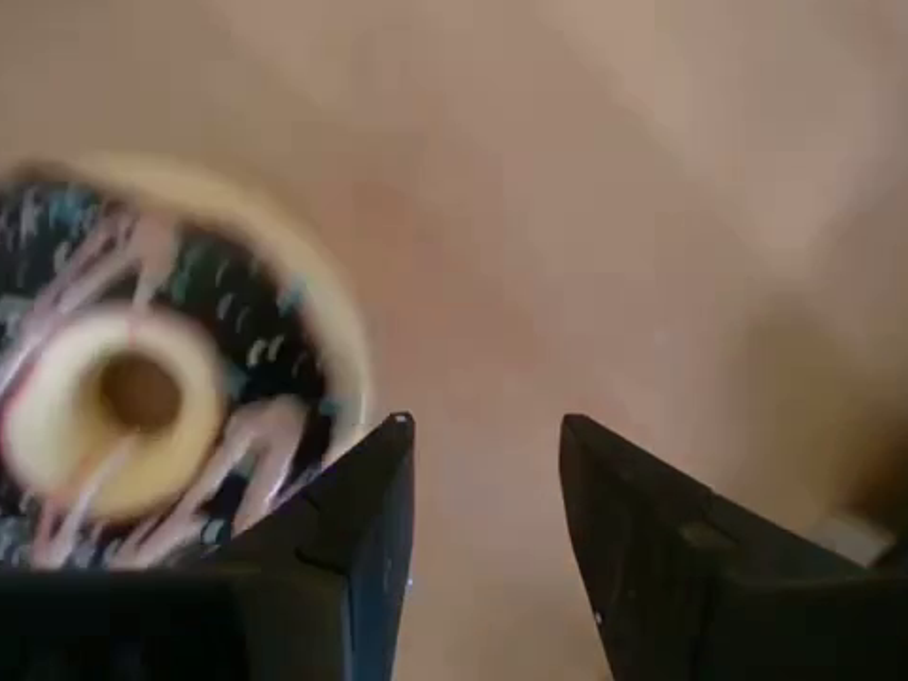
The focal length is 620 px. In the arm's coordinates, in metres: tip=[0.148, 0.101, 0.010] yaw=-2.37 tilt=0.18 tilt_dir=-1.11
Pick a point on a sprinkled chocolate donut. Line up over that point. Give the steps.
Sprinkled chocolate donut: at (93, 396)
Going straight down, the gripper lands at: (483, 399)
Offset right in the picture ≈ -0.069 m
Offset up in the picture ≈ 0.010 m
Picture right, in the arm's axes = (cos(yaw), sin(yaw)) = (cos(-2.37), sin(-2.37)) = (-0.717, -0.697)
Picture up, in the arm's axes = (-sin(yaw), cos(yaw)) = (0.697, -0.717)
Move = offset right · picture right + offset up · picture up = -0.069 · (-0.717, -0.697) + 0.010 · (0.697, -0.717) = (0.056, 0.041) m
New position = tip + move = (0.148, 0.101) + (0.056, 0.041) = (0.204, 0.142) m
Distance to move = √(0.056² + 0.041²) = 0.069 m
Lined up to begin with (within 0.02 m)? 0.069 ≥ 0.02, so no
